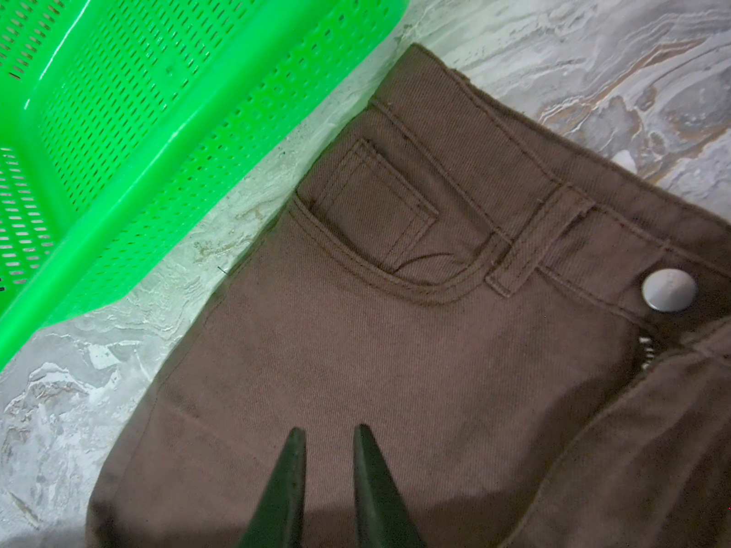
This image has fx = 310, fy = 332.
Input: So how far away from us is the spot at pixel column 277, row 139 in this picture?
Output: I'd estimate 0.176 m.
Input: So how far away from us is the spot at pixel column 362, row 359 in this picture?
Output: I'd estimate 0.180 m.
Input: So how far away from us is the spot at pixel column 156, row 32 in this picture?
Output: I'd estimate 0.204 m.
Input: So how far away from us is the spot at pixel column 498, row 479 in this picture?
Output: I'd estimate 0.157 m.
